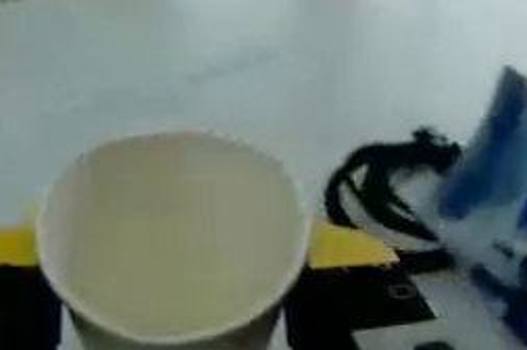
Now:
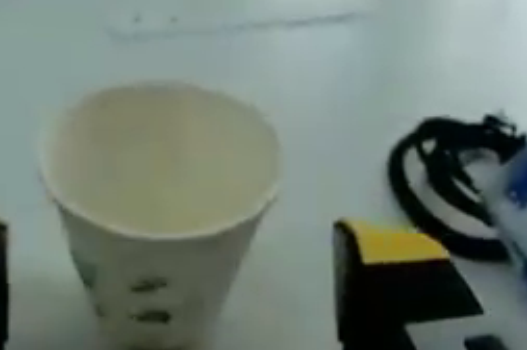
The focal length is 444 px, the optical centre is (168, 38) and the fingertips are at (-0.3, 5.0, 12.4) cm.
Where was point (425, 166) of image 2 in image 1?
[359, 198]
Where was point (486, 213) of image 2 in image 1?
[425, 230]
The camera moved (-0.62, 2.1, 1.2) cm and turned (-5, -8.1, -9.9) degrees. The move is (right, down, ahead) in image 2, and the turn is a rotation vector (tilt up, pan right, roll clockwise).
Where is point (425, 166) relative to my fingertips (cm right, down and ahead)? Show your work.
Same point in image 1: (359, 198)
Lens distortion: too large to triangulate
Estimated depth: about 20.5 cm
Right of the camera: about 14.0 cm
Down from the camera: about 7.0 cm
Offset = (right, down, depth) - fingertips = (14.0, 7.0, 20.5) - (-0.3, 5.0, 12.4) = (14.3, 2.0, 8.1) cm
Would the fingertips close on that exact spot? no
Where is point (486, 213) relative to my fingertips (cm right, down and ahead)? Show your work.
Same point in image 1: (425, 230)
Lens distortion: too large to triangulate
Estimated depth: about 16.3 cm
Right of the camera: about 15.6 cm
Down from the camera: about 8.6 cm
Offset = (right, down, depth) - fingertips = (15.6, 8.6, 16.3) - (-0.3, 5.0, 12.4) = (15.9, 3.6, 3.9) cm
Would the fingertips close on that exact spot? no
